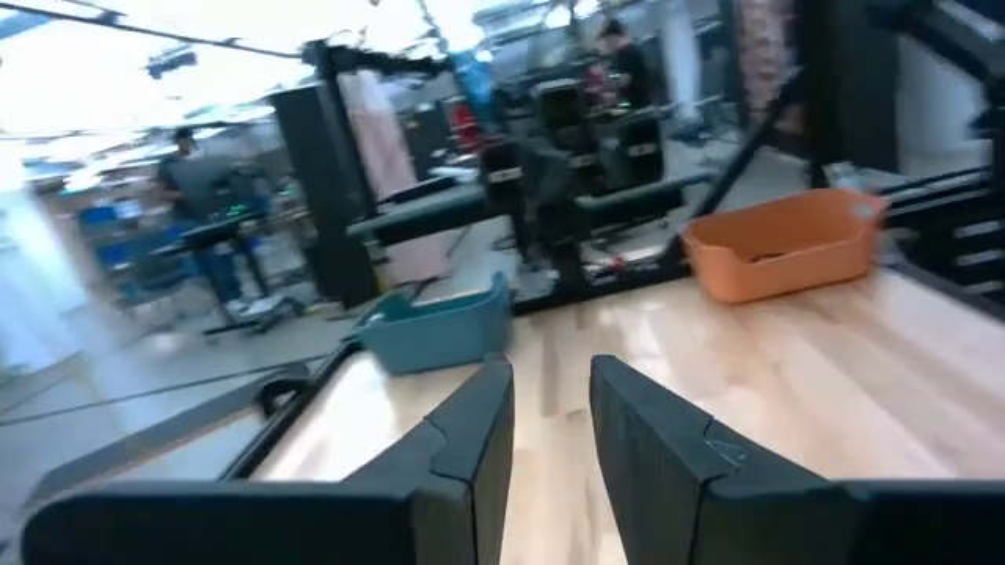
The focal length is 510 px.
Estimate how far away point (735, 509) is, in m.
0.051
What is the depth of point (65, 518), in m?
0.036
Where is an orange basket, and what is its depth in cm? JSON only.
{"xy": [787, 259], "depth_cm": 56.4}
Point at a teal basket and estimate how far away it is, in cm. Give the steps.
Position in the image: (442, 335)
Edge pixels: (359, 341), (511, 313)
Apparent size = √((511 - 359)² + (341 - 313)²) = 155 px
Real size ≈ 19.7 cm
Distance = focal length · real size / apparent size = 510 · 19.7 / 155 = 64.8 cm
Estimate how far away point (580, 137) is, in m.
0.519
